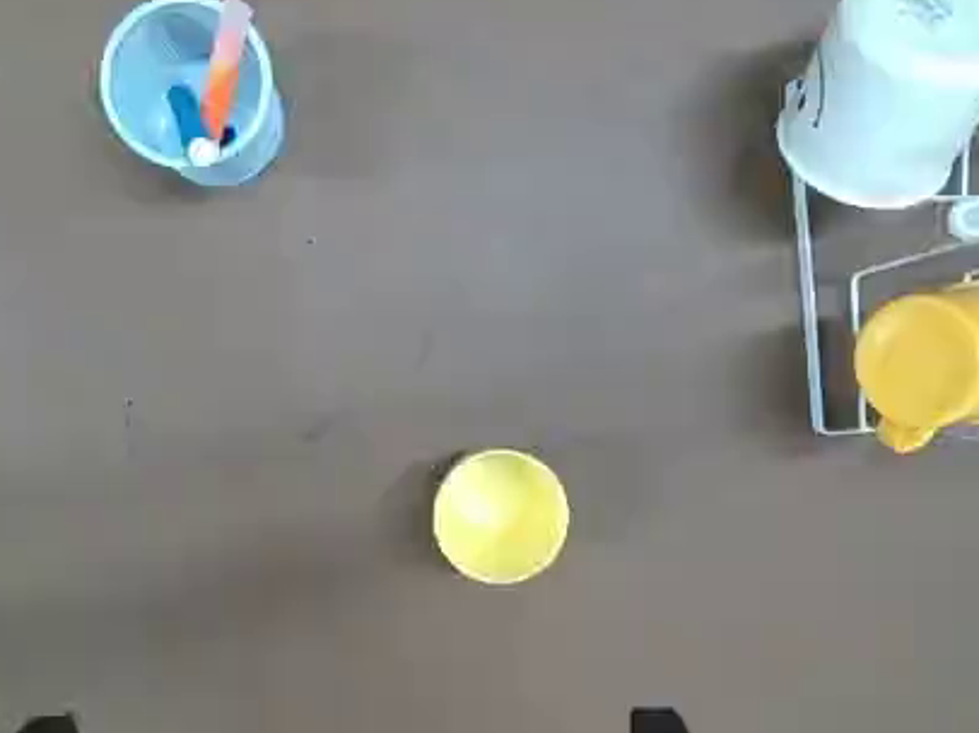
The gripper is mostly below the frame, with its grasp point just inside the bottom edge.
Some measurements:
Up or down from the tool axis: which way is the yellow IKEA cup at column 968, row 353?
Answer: Up.
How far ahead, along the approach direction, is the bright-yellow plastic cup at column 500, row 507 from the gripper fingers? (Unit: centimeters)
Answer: 38.6 cm.
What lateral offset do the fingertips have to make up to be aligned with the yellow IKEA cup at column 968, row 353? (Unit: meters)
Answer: Right: 0.267 m.
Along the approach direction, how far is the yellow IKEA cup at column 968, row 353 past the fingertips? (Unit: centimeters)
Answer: 28.7 cm.
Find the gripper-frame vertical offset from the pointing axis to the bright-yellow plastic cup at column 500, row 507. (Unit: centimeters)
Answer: Down: 5.7 cm.
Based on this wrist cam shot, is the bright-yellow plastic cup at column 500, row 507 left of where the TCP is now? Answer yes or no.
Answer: No.
